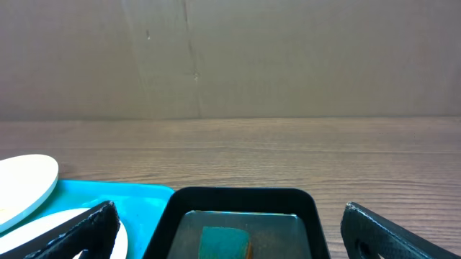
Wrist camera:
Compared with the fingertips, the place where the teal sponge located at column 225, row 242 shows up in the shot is lower.
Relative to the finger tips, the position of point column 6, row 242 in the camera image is lower.
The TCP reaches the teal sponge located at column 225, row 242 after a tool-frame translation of 0.4 cm left, 14.6 cm down and 10.7 cm forward.
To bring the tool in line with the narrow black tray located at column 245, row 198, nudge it right.
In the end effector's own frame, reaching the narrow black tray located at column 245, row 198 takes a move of 2.2 cm right, 14.8 cm down and 17.9 cm forward.
